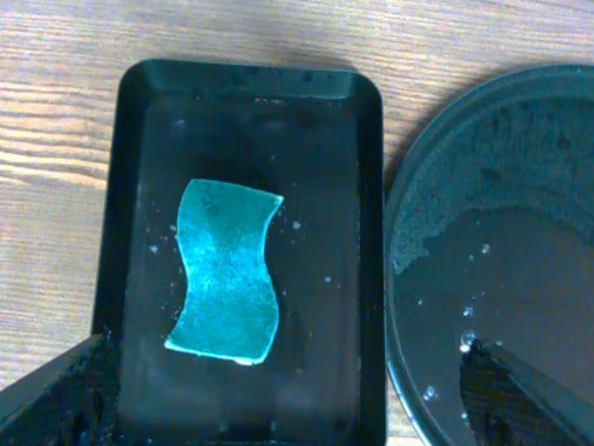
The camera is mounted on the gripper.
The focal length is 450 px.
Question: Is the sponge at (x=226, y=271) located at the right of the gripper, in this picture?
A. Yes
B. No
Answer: B.

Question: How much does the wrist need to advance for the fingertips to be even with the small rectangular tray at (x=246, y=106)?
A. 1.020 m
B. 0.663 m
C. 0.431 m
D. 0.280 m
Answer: D.

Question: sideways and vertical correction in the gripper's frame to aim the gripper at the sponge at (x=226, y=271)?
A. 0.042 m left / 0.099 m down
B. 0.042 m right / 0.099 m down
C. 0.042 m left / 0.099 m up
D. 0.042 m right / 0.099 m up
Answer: A.

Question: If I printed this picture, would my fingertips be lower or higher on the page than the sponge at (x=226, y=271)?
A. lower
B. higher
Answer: A.

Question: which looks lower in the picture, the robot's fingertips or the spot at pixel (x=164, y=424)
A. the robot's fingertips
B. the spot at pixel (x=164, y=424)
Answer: B.

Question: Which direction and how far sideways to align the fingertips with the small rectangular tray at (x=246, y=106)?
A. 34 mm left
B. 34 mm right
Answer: A.

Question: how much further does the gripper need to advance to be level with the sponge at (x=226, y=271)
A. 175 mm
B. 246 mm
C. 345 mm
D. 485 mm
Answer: A.

